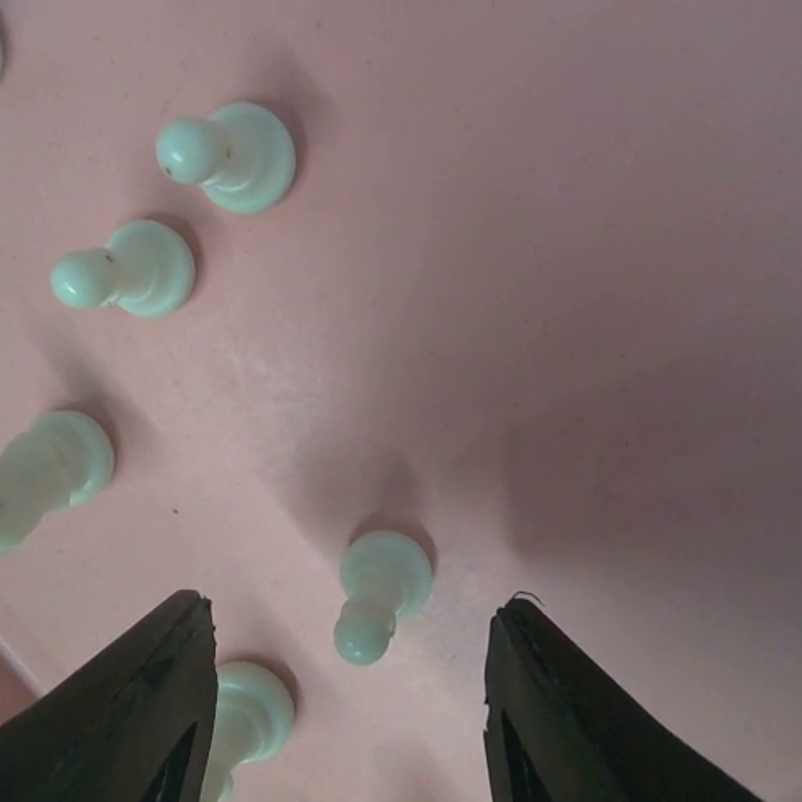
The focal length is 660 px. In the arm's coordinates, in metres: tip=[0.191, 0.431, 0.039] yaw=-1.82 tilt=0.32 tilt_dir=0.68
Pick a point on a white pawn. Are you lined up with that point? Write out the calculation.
White pawn: pixel (239, 154)
Where the gripper would land: (357, 631)
Offset right in the picture: about -0.019 m
Offset up in the picture: about 0.066 m
Picture right, in the arm's axes = (cos(yaw), sin(yaw)) = (cos(-1.82), sin(-1.82)) = (-0.247, -0.969)
Picture up, in the arm's axes = (-sin(yaw), cos(yaw)) = (0.969, -0.247)
Move = offset right * picture right + offset up * picture up = -0.019 * (-0.247, -0.969) + 0.066 * (0.969, -0.247) = (0.069, 0.002) m
New position = tip + move = (0.191, 0.431) + (0.069, 0.002) = (0.260, 0.433) m
Distance to move = sqrt(0.069^2 + 0.002^2) = 0.069 m
Lined up (within 0.02 m)? 0.069 >= 0.02, so no
